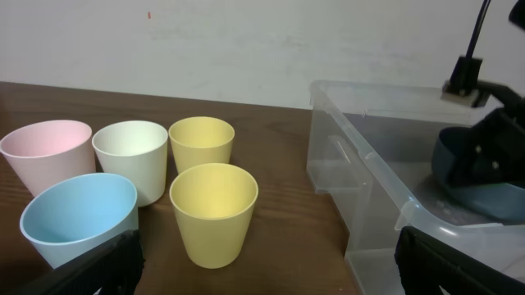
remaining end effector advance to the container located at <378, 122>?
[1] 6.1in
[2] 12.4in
2
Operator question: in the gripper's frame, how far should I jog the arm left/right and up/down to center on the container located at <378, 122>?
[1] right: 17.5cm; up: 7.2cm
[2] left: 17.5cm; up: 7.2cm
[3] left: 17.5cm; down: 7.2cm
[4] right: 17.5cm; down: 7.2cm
4
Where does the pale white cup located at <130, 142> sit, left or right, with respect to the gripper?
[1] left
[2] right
1
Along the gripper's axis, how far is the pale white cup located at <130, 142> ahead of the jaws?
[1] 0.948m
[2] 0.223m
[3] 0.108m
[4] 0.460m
2
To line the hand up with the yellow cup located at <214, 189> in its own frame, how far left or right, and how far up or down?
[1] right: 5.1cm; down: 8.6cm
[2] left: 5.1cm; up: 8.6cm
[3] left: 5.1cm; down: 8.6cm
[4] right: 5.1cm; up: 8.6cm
3
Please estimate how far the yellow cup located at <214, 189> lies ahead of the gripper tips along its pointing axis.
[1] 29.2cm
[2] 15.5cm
2
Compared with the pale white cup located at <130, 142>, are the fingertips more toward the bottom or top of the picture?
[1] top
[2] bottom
2
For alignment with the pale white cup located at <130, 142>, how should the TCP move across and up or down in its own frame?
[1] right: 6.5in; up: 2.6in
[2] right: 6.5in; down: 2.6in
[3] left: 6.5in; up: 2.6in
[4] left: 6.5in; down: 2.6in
4
